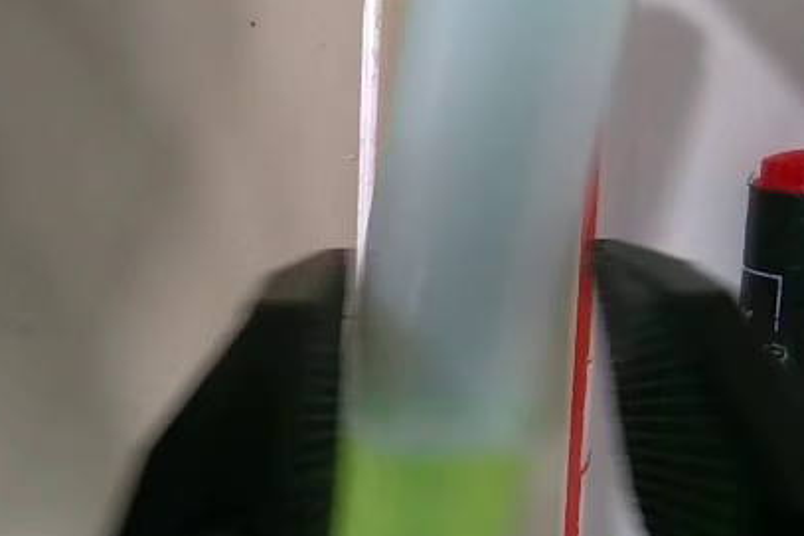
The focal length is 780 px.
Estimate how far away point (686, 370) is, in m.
0.071
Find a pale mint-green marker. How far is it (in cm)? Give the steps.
Position in the image: (490, 123)
Edge pixels: (372, 208), (576, 246)
Span in the image = √((576 - 372)² + (246 - 208)²) = 208 px
True span ≈ 2.5 cm
Depth = focal length × true span / span in the image = 780 × 2.5 / 208 = 9.4 cm
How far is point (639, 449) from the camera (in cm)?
7.9
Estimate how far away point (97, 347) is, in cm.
15.2
